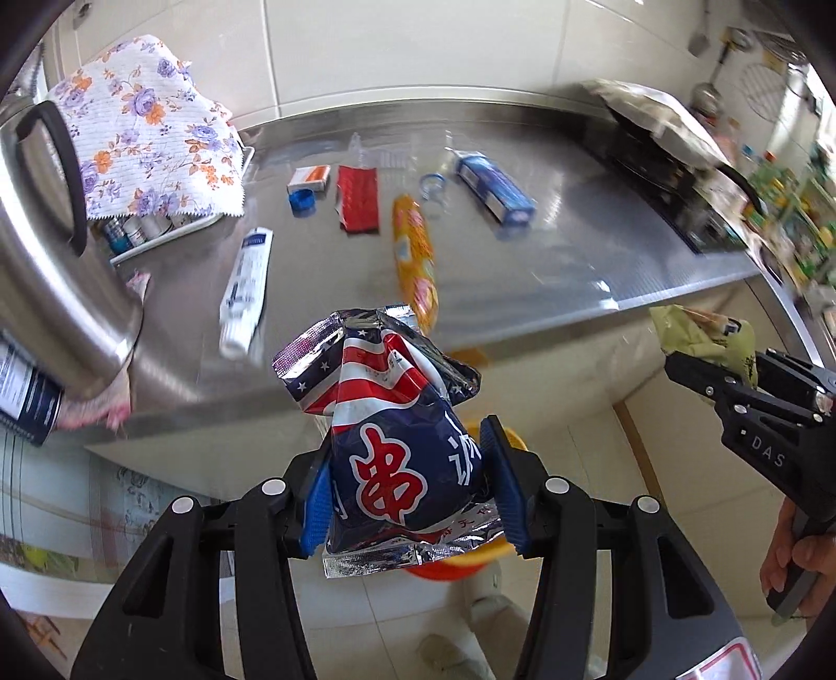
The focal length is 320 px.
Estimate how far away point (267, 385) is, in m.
0.22
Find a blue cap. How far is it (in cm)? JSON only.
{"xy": [302, 202], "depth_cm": 33.7}
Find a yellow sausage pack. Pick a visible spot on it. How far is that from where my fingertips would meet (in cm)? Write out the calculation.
Where the fingertips would meet: at (414, 427), depth: about 13.1 cm
Yellow sausage pack: at (413, 257), depth: about 26.2 cm
Ahead = object depth - fingertip depth = 26.2 - 13.1 = 13.1 cm
Right of the fingertips: about -0.1 cm
Down from the fingertips: about -10.7 cm
Straight-line distance = sqrt(ahead^2 + right^2 + down^2) = sqrt(13.1^2 + (-0.1)^2 + (-10.7)^2) = 16.9 cm
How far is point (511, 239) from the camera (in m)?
0.32
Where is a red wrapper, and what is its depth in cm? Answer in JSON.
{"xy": [358, 199], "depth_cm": 34.2}
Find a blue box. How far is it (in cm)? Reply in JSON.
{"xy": [494, 189], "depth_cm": 32.9}
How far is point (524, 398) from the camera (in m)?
0.46
